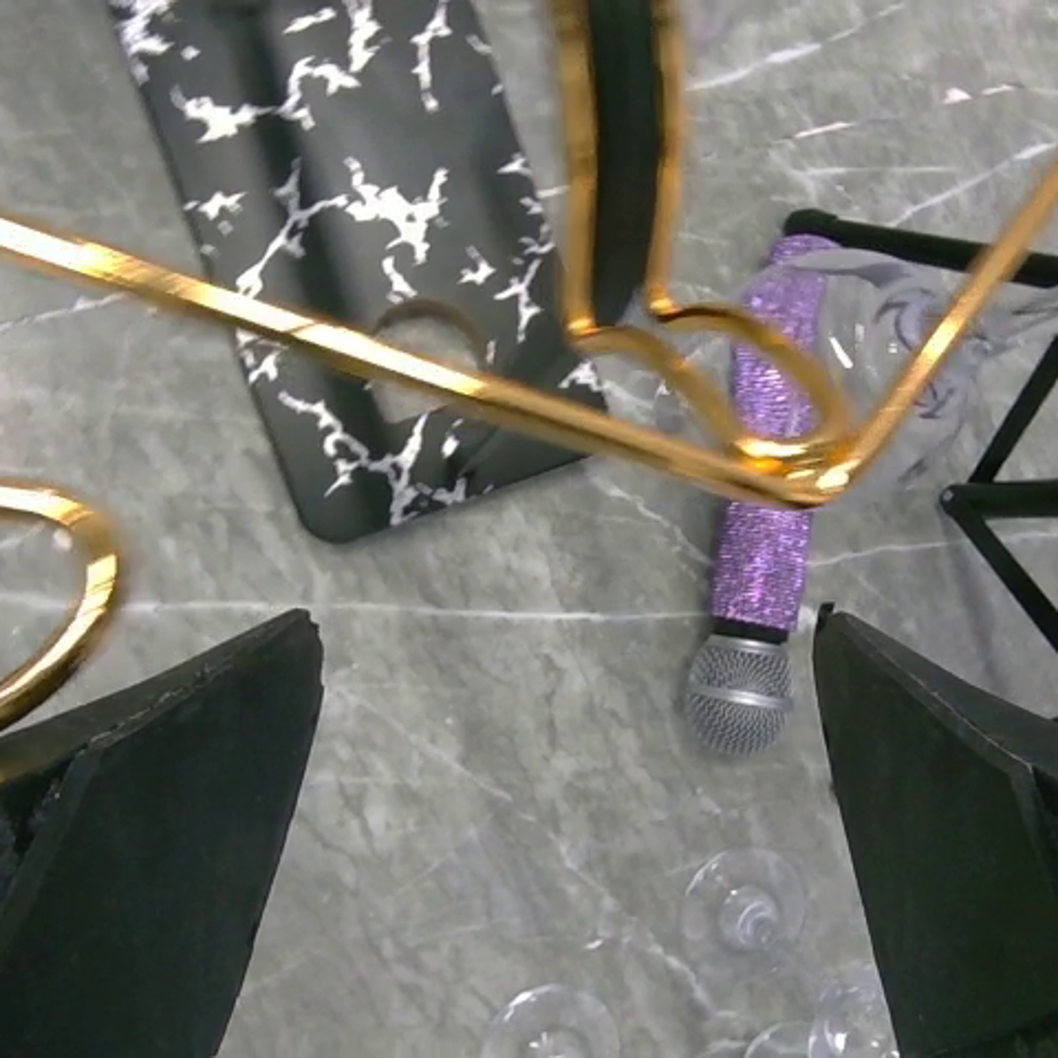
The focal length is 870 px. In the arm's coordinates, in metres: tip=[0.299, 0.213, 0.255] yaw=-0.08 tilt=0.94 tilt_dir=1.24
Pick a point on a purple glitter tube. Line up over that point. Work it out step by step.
Purple glitter tube: at (763, 545)
Going straight down, the gripper lands at: (412, 578)
Offset right in the picture: about 0.152 m
Offset up in the picture: about 0.014 m
Picture right, in the arm's axes = (cos(yaw), sin(yaw)) = (cos(-0.08), sin(-0.08)) = (0.997, -0.080)
Picture up, in the arm's axes = (-sin(yaw), cos(yaw)) = (0.080, 0.997)
Move = offset right * picture right + offset up * picture up = 0.152 * (0.997, -0.080) + 0.014 * (0.080, 0.997) = (0.153, 0.002) m
Target = tip + move = (0.299, 0.213) + (0.153, 0.002) = (0.452, 0.215) m
Length of the move = sqrt(0.153^2 + 0.002^2) = 0.153 m
Lined up before moving (within 0.02 m)? 0.153 >= 0.02, so no
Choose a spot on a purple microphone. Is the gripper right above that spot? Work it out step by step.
Purple microphone: at (739, 682)
Going straight down, the gripper lands at: (412, 578)
Offset right in the picture: about 0.136 m
Offset up in the picture: about -0.045 m
Picture right, in the arm's axes = (cos(yaw), sin(yaw)) = (cos(-0.08), sin(-0.08)) = (0.997, -0.080)
Picture up, in the arm's axes = (-sin(yaw), cos(yaw)) = (0.080, 0.997)
Move = offset right * picture right + offset up * picture up = 0.136 * (0.997, -0.080) + (-0.045) * (0.080, 0.997) = (0.132, -0.056) m
Target = tip + move = (0.299, 0.213) + (0.132, -0.056) = (0.431, 0.157) m
Length of the move = sqrt(0.132^2 + (-0.056)^2) = 0.143 m
Lined up (within 0.02 m)? 0.143 >= 0.02, so no
